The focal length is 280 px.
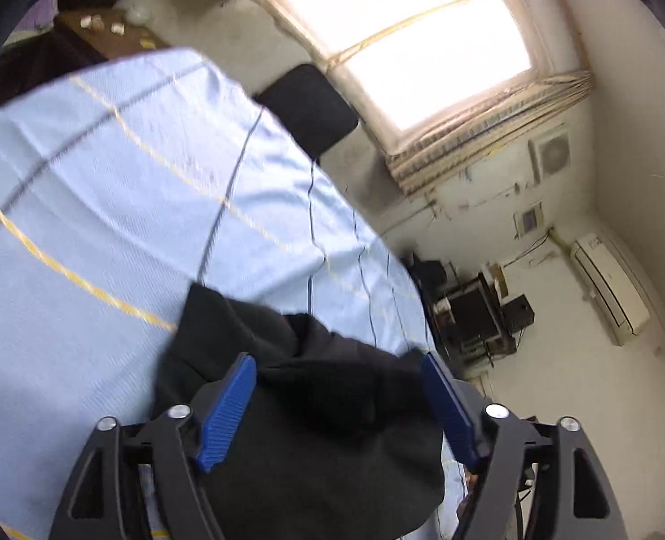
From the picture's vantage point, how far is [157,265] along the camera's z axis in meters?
0.176

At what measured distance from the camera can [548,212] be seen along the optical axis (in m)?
1.592

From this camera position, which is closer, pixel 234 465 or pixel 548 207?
pixel 234 465

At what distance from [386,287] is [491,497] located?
2.049 feet

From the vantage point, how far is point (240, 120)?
0.417 m

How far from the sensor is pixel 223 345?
16.4cm

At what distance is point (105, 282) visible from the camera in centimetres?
13.3

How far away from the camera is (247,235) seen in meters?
0.297

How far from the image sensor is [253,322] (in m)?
0.198

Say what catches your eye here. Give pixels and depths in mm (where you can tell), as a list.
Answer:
- light blue striped bed sheet (113, 212): 156 mm
- bright window (404, 46)
- wooden side table (108, 37)
- black garment (319, 436): 188 mm

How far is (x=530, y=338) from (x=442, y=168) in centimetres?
127.1

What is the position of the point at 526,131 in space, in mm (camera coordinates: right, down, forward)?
(1036, -767, 1083)

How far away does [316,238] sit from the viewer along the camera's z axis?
456mm

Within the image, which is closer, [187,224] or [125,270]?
[125,270]

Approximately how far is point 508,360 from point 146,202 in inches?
78.06

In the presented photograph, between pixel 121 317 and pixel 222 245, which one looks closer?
pixel 121 317

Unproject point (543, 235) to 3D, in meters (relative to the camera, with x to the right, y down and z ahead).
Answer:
(1.686, -0.303, 1.741)

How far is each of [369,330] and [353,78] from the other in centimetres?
118.5
